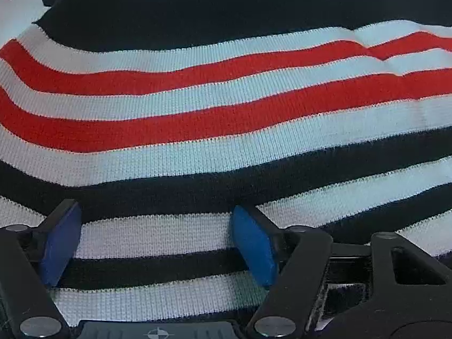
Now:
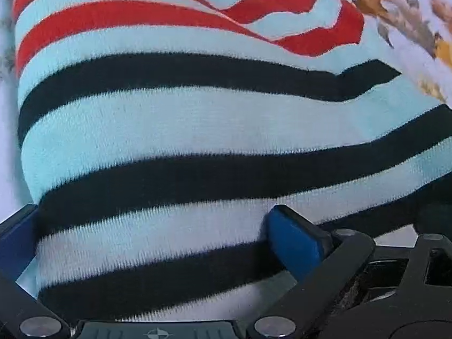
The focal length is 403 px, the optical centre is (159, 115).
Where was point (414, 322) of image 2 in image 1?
on the gripper
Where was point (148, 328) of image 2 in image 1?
on the gripper
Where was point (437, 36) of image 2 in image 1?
out of view
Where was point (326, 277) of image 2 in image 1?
on the gripper
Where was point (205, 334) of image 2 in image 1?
on the gripper
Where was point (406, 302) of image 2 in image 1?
on the gripper
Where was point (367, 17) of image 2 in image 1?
out of view
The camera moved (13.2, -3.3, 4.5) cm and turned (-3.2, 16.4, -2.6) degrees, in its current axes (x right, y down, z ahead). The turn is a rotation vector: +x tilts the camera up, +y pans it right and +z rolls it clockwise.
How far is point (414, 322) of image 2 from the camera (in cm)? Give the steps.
Match in image 1: it moves with the camera, so can't triangulate
Estimated depth ≈ 5.4 cm
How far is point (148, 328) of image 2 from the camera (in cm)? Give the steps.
Match in image 1: it moves with the camera, so can't triangulate
Estimated depth ≈ 6.3 cm
